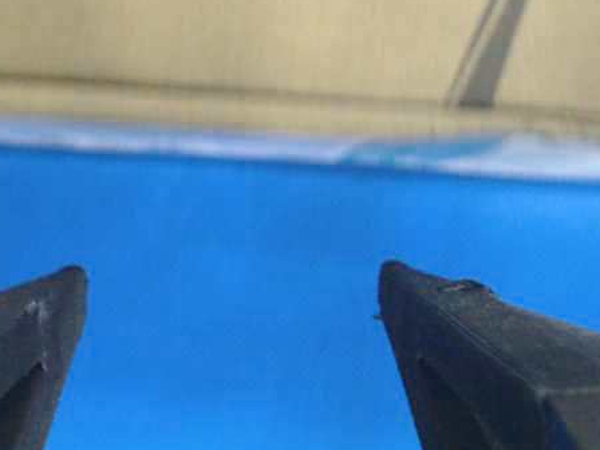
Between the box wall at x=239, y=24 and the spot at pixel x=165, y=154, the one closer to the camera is the box wall at x=239, y=24.
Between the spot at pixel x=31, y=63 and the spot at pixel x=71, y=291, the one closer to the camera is the spot at pixel x=31, y=63.
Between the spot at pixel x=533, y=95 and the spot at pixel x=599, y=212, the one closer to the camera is the spot at pixel x=533, y=95.
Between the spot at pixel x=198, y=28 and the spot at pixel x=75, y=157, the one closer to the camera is the spot at pixel x=198, y=28.
